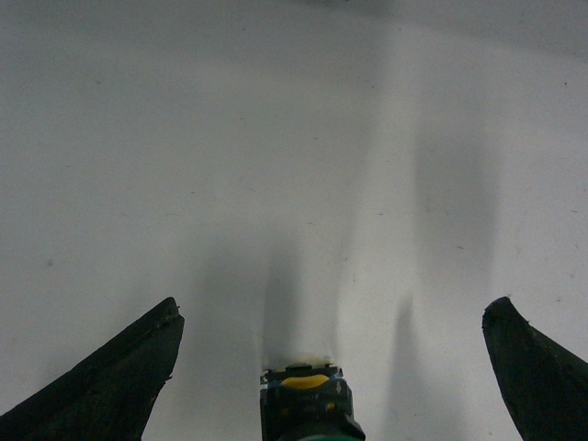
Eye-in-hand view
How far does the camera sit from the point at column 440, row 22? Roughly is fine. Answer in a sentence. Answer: Relative to the camera, the point at column 440, row 22 sits at a depth of 17 centimeters.
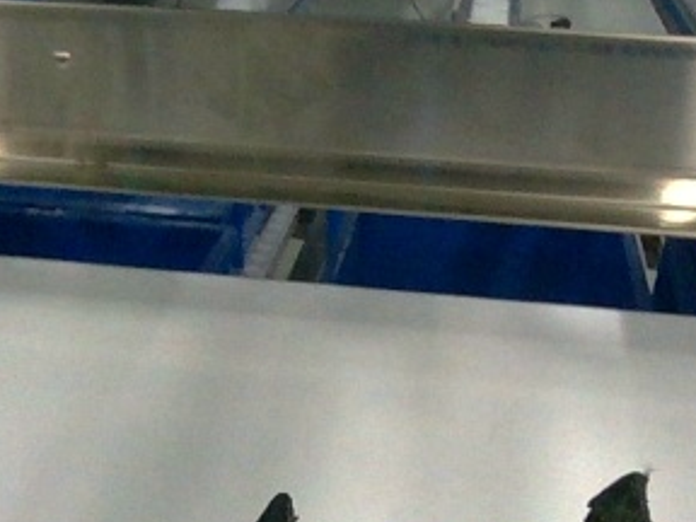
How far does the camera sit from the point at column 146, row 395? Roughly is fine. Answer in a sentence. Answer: Relative to the camera, the point at column 146, row 395 sits at a depth of 51 centimeters.
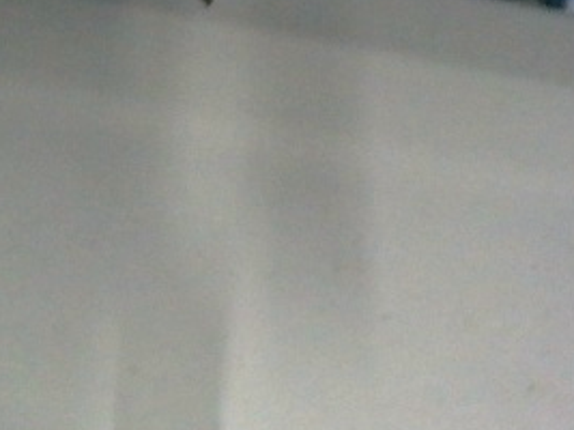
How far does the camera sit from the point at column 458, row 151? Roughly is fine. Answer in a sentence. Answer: Relative to the camera, the point at column 458, row 151 sits at a depth of 31 centimeters.
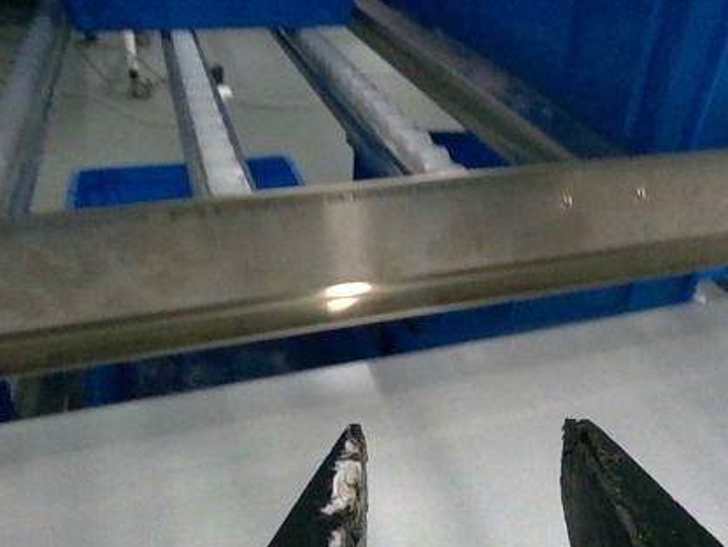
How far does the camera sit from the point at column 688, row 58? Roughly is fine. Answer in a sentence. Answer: Relative to the camera, the point at column 688, row 58 sits at a depth of 45 centimeters.
